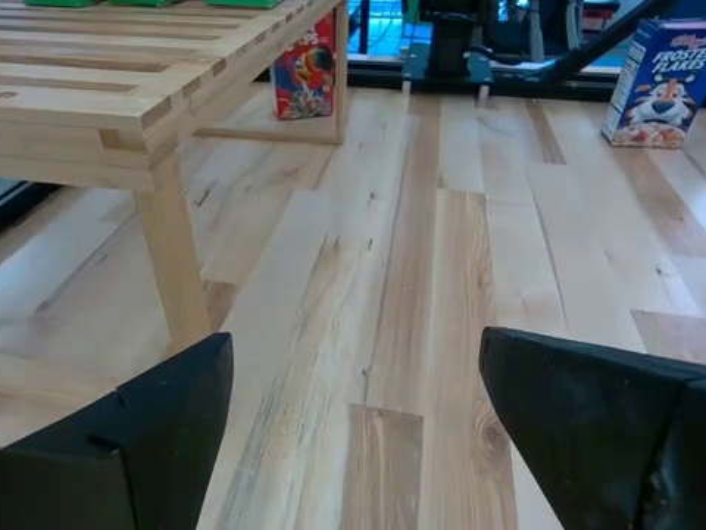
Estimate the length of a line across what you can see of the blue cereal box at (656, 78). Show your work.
Physical size: about 8.6 cm
Edges: (625, 66), (704, 97)
Size in the image = sqrt((704 - 625)^2 + (97 - 66)^2) = 85 px
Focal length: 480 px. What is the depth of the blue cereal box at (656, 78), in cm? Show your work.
Depth = focal length * physical size / size in the image = 480 * 8.6 / 85 = 48.6 cm
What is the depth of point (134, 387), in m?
0.078
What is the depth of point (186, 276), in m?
0.196
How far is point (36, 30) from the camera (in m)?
0.248
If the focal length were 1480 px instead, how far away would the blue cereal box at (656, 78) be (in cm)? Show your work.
Depth = focal length * physical size / size in the image = 1480 * 8.6 / 85 = 149.7 cm
